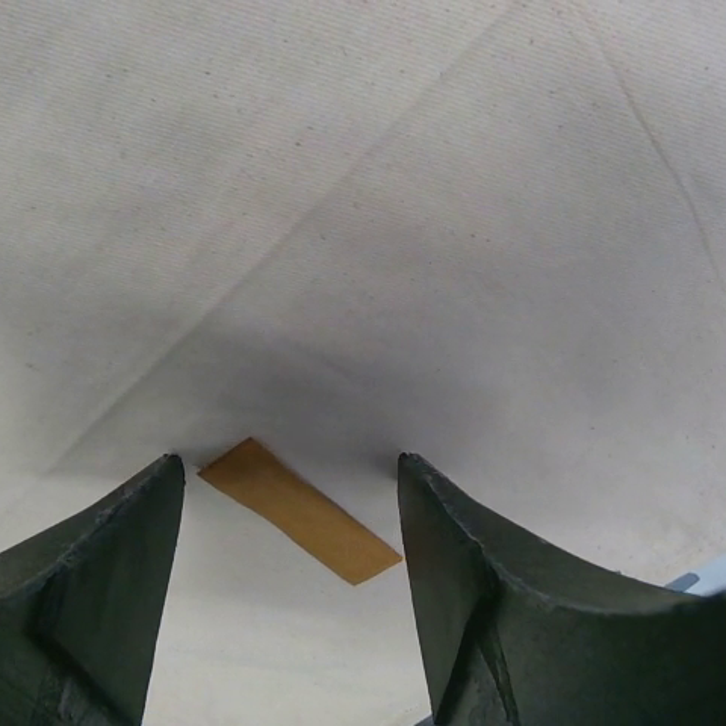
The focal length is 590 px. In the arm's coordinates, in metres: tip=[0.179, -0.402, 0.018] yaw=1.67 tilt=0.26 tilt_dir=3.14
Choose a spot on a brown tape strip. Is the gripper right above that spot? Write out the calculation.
Brown tape strip: at (247, 472)
Where the gripper would land: (290, 460)
Gap right in the image ~ -0.011 m
Gap up in the image ~ -0.004 m
Image right, in the arm's axes = (cos(yaw), sin(yaw)) = (cos(1.67), sin(1.67)) = (-0.099, 0.995)
Image up, in the arm's axes = (-sin(yaw), cos(yaw)) = (-0.995, -0.099)
Move = gap right * image right + gap up * image up = -0.011 * (-0.099, 0.995) + (-0.004) * (-0.995, -0.099) = (0.005, -0.011) m
Goal = tip + move = (0.179, -0.402) + (0.005, -0.011) = (0.184, -0.413) m
Distance to move = sqrt(0.005**2 + (-0.011)**2) = 0.012 m
Lined up (within 0.02 m)? 0.012 < 0.02, so yes
